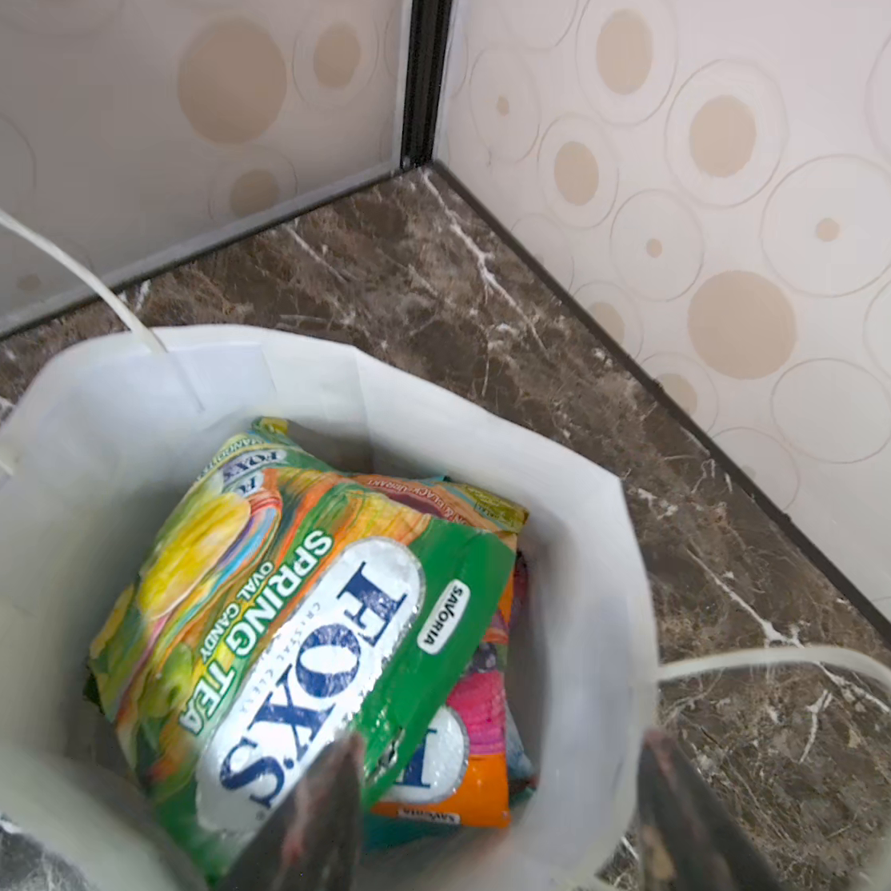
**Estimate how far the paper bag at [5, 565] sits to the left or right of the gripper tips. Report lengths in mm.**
149 millimetres to the left

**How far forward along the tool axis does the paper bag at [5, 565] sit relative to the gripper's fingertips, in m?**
roughly 0.072 metres

